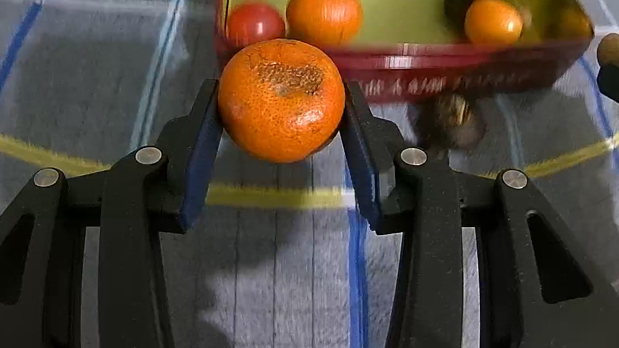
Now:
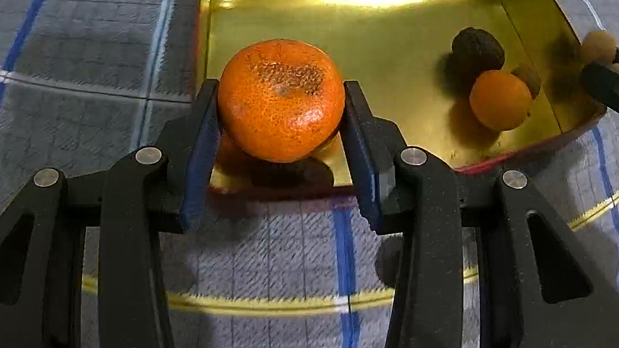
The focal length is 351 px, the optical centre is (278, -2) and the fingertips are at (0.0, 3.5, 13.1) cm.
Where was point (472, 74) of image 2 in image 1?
[466, 6]
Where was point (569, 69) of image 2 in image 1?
[559, 10]
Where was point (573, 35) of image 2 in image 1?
out of view
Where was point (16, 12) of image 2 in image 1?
out of view
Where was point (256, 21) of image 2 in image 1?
out of view
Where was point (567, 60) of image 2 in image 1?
[561, 7]
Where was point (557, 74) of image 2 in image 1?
[548, 17]
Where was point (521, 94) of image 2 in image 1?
[511, 20]
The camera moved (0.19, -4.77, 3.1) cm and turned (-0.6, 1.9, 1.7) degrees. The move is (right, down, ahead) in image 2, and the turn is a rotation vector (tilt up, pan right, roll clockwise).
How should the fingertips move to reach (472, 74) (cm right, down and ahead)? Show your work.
Match in image 1: (466, 6)
Lens distortion: too large to triangulate
Depth by eye ≈ 19.5 cm
Right of the camera ≈ 12.3 cm
Down from the camera ≈ 4.9 cm
From the fingertips = (right, down, depth) - fingertips = (12.3, 4.9, 19.5) - (0.0, 3.5, 13.1) = (12.3, 1.4, 6.4) cm
If I closed now, would that point be between the fingertips? no
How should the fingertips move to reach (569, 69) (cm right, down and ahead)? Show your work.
Match in image 1: (559, 10)
Lens distortion: too large to triangulate
Depth by eye ≈ 17.3 cm
Right of the camera ≈ 19.7 cm
Down from the camera ≈ 4.8 cm
From the fingertips = (right, down, depth) - fingertips = (19.7, 4.8, 17.3) - (0.0, 3.5, 13.1) = (19.7, 1.3, 4.2) cm
If I closed now, would that point be between the fingertips? no
